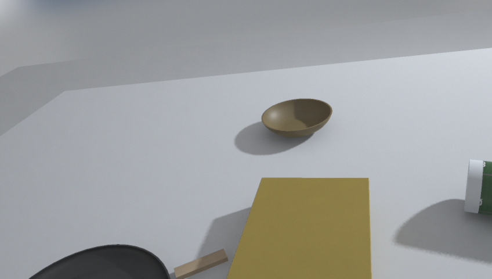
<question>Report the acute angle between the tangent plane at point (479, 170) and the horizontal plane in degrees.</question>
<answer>18 degrees.</answer>
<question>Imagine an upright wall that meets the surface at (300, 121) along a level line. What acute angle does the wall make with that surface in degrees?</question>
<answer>89 degrees.</answer>
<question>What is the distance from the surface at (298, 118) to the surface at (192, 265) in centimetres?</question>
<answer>42 centimetres.</answer>
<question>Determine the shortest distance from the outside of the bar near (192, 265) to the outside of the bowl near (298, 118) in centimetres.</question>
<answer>28 centimetres.</answer>
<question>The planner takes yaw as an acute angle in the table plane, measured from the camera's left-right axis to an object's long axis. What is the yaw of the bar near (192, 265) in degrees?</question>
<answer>20 degrees.</answer>
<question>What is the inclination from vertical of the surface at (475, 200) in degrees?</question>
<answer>4 degrees.</answer>
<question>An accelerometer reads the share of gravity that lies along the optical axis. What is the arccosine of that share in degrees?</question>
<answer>61 degrees.</answer>
